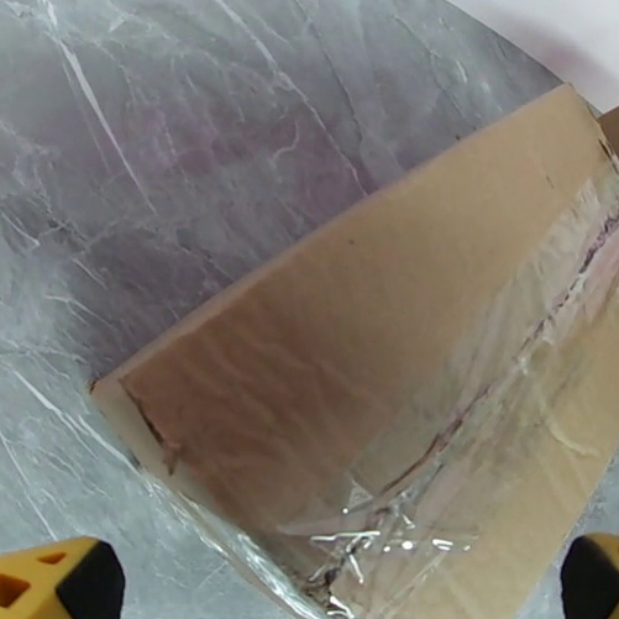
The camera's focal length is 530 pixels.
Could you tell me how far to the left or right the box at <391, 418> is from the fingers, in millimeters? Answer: 9 mm right, roughly.
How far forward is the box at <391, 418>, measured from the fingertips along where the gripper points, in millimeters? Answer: The box at <391, 418>: 49 mm.
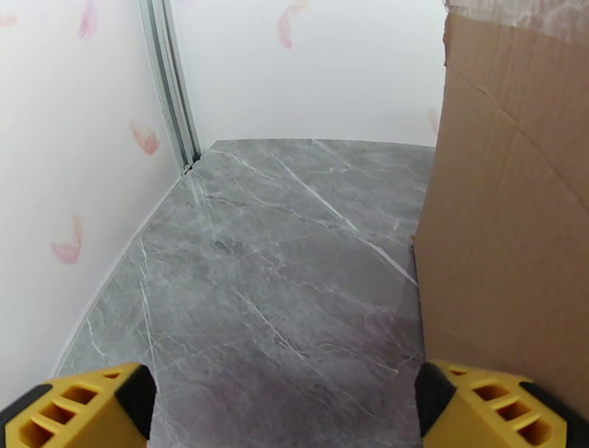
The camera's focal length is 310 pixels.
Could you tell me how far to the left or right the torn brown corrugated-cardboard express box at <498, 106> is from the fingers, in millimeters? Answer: 90 mm right, roughly.
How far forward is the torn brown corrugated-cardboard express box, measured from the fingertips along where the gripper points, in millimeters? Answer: The torn brown corrugated-cardboard express box: 57 mm.
